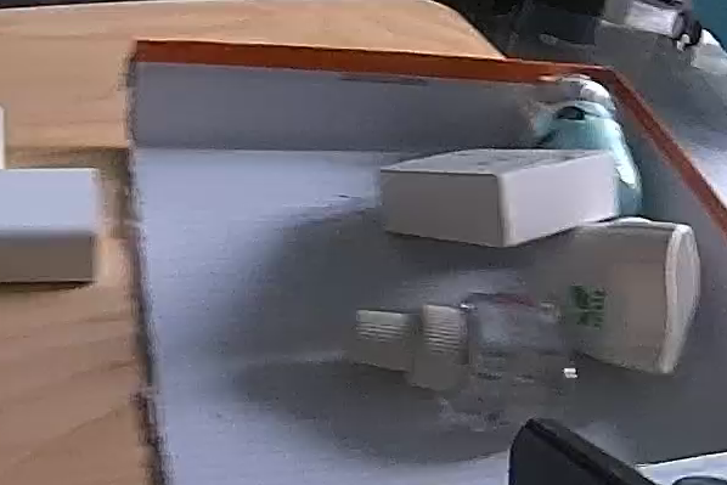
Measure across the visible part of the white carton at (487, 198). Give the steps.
Physical size ≈ 8.2 cm
Opposite edges: (378, 198), (619, 198)
Size in the image = 619 - 378 = 241 px
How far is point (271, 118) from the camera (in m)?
0.354
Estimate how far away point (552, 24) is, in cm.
119.6
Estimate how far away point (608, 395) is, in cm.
27.0
